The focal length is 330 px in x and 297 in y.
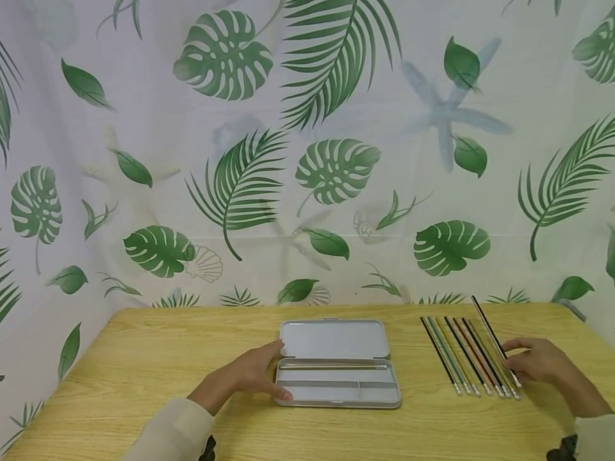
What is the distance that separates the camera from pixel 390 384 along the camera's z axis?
555 mm

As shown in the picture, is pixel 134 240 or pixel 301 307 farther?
pixel 301 307

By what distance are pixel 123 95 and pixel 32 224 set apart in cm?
26.4

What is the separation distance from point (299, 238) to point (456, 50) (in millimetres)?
421

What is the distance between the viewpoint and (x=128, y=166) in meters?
0.575

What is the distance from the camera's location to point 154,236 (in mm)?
657

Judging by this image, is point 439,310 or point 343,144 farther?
point 439,310

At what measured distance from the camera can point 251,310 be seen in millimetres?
756

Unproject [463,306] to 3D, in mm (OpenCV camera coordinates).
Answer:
(336, 182, 739)

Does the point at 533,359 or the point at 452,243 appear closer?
the point at 533,359

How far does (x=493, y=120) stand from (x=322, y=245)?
371 millimetres

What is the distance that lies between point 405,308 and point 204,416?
1.590 ft

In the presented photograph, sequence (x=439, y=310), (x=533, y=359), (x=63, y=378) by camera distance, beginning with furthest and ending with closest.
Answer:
(x=439, y=310) > (x=63, y=378) > (x=533, y=359)

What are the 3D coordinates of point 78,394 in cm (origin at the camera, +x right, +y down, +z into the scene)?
(-39.9, 31.6, 55.2)

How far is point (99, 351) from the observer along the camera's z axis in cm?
64.7

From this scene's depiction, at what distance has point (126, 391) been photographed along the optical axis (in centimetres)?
55.7

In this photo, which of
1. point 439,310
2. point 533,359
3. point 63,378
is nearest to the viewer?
point 533,359

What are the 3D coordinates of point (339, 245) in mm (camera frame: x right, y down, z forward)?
(65, 34, 676)

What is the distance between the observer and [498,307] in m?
0.739

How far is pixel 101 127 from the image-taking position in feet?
1.771

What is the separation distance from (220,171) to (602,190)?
2.311 ft

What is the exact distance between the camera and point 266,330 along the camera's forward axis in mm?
693

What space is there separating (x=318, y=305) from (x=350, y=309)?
0.074 m
